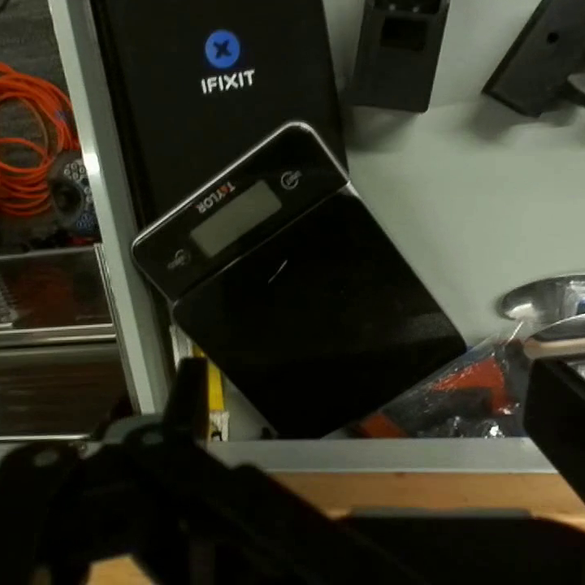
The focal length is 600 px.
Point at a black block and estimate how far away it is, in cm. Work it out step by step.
Position in the image: (396, 62)
Edges: (359, 44), (437, 60)
Size in pixels = √((437 − 359)² + (60 − 44)²) = 80 px
Actual size ≈ 4.4 cm
Depth = focal length × actual size ÷ size in pixels = 600 × 4.4 ÷ 80 = 33.0 cm
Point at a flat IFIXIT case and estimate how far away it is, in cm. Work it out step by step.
Position in the image: (223, 106)
Edges: (115, 113), (332, 68)
Size in pixels = √((332 − 115)² + (113 − 68)²) = 222 px
Actual size ≈ 14.0 cm
Depth = focal length × actual size ÷ size in pixels = 600 × 14.0 ÷ 222 = 37.8 cm
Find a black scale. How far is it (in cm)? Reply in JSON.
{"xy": [321, 300], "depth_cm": 38.8}
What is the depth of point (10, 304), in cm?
78.1
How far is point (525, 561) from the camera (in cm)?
8.6
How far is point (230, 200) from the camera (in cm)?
37.6
